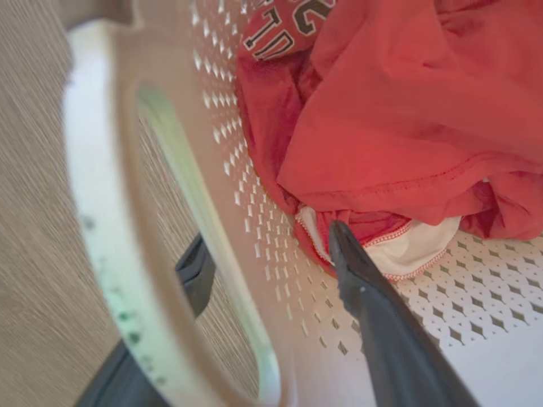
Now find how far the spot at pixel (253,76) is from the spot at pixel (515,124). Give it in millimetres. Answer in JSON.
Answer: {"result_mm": 121}
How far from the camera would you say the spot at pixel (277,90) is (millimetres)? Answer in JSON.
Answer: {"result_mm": 146}
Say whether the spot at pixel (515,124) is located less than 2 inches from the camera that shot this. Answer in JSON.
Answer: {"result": false}
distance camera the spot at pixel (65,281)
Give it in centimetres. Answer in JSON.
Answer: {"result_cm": 24.4}
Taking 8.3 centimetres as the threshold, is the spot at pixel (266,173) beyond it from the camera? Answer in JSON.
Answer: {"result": true}
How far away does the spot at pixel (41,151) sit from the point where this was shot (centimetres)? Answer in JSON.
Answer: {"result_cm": 20.4}
